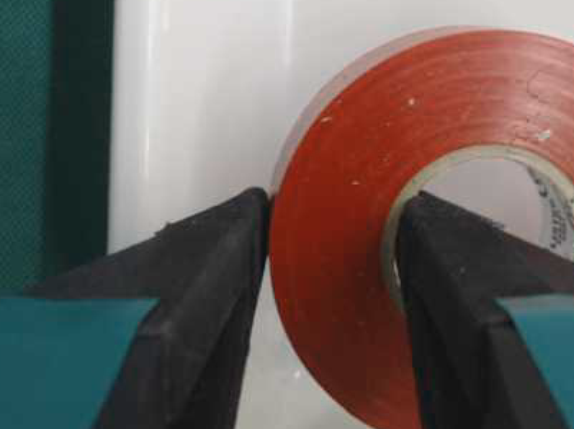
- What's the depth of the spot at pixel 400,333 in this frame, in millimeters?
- 145 millimeters
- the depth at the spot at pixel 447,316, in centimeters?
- 10.6 centimeters
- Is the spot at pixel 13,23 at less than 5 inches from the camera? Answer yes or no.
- No
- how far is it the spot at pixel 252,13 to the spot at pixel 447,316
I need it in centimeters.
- 10.7 centimeters
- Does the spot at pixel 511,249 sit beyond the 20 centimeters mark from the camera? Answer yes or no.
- No
